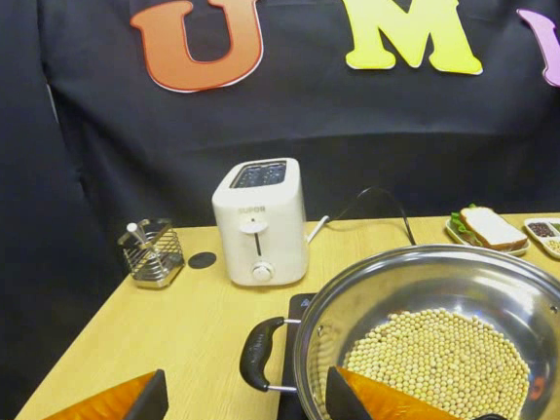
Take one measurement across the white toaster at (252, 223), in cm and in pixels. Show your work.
Physical size ≈ 11.6 cm
Edges: (219, 227), (304, 218)
Size in the image = √((304 − 219)² + (227 − 218)²) = 85 px
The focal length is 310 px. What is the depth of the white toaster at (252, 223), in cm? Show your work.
Depth = focal length × physical size ÷ size in the image = 310 × 11.6 ÷ 85 = 42.3 cm
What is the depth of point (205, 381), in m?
0.308
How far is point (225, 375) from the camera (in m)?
0.315
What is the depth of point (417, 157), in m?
0.610
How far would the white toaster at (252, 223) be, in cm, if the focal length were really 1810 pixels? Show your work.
Depth = focal length × physical size ÷ size in the image = 1810 × 11.6 ÷ 85 = 247.0 cm
